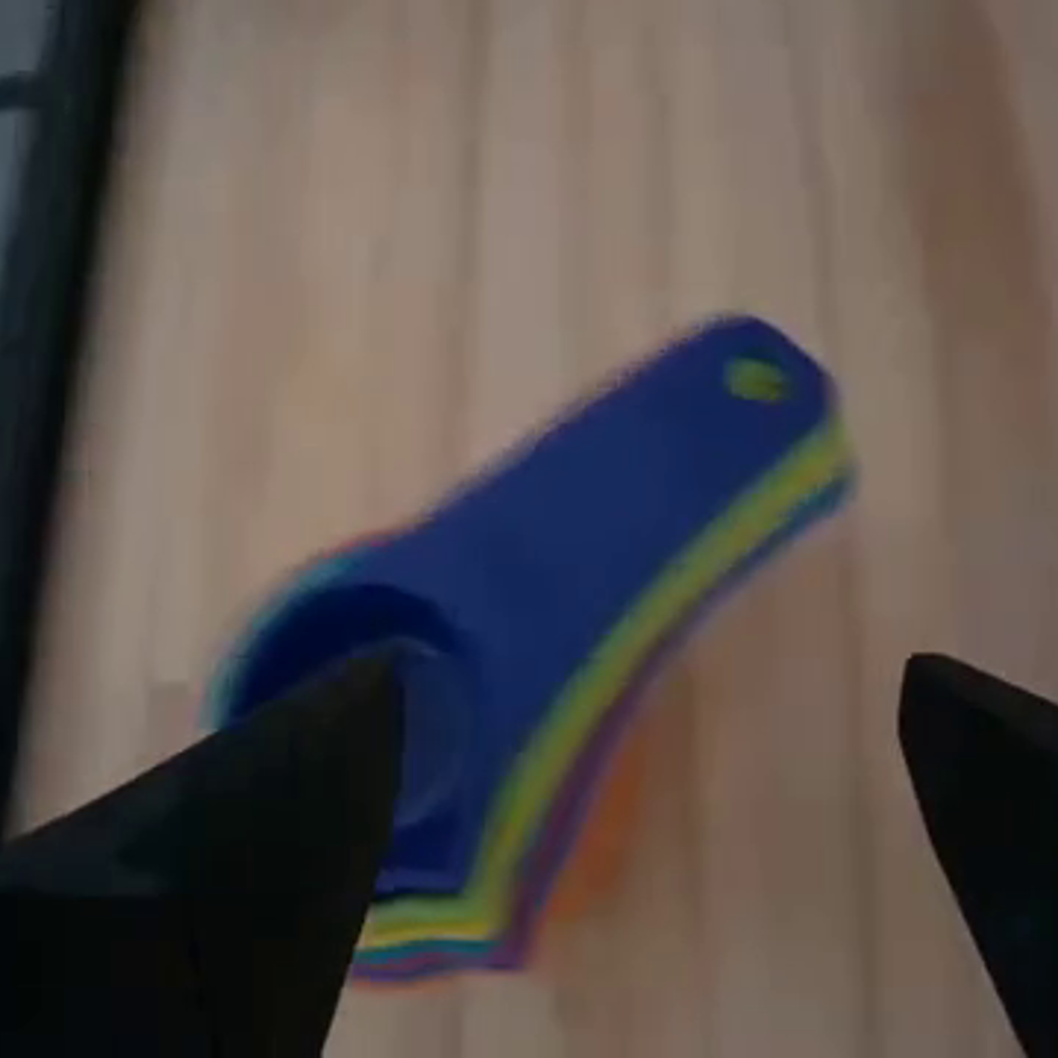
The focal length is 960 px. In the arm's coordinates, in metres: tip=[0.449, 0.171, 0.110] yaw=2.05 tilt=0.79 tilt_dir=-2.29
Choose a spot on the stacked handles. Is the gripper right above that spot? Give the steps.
Stacked handles: at (715, 442)
Spot straight below the gripper: (809, 796)
Offset right in the picture ≈ -0.001 m
Offset up in the picture ≈ 0.051 m
Picture right, in the arm's axes = (cos(yaw), sin(yaw)) = (cos(2.05), sin(2.05)) = (-0.461, 0.887)
Picture up, in the arm's axes = (-sin(yaw), cos(yaw)) = (-0.887, -0.461)
Move = offset right × picture right + offset up × picture up = -0.001 × (-0.461, 0.887) + 0.051 × (-0.887, -0.461) = (-0.045, -0.024) m
Goal = tip + move = (0.449, 0.171) + (-0.045, -0.024) = (0.404, 0.147) m
Length of the move = √((-0.045)² + (-0.024)²) = 0.051 m
Lined up (within 0.02 m)? 0.051 ≥ 0.02, so no
